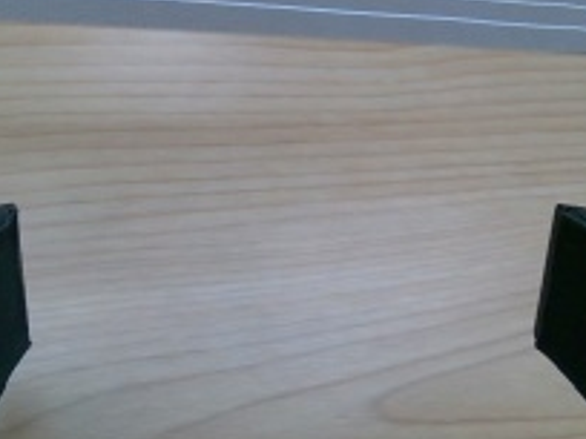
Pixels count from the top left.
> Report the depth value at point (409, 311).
Roughly 160 mm.
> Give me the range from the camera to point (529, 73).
Roughly 227 mm.
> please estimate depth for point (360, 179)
Roughly 176 mm.
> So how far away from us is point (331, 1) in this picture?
Roughly 211 mm.
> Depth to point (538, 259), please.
Roughly 184 mm.
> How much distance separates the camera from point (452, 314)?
Roughly 164 mm.
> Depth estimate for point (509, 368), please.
Roughly 162 mm.
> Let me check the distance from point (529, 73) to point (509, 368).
Roughly 114 mm.
